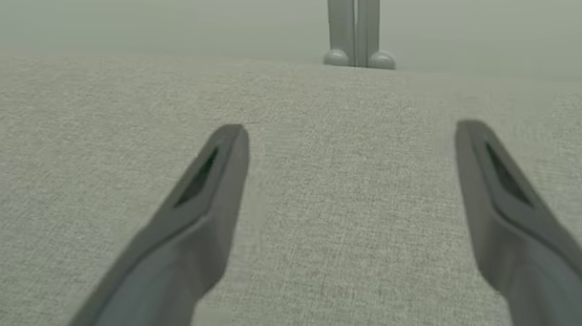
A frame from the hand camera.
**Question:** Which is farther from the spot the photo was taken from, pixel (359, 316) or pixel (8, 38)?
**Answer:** pixel (8, 38)

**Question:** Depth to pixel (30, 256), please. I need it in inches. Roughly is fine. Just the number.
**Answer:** 11

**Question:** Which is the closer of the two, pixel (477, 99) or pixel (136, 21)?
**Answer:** pixel (477, 99)

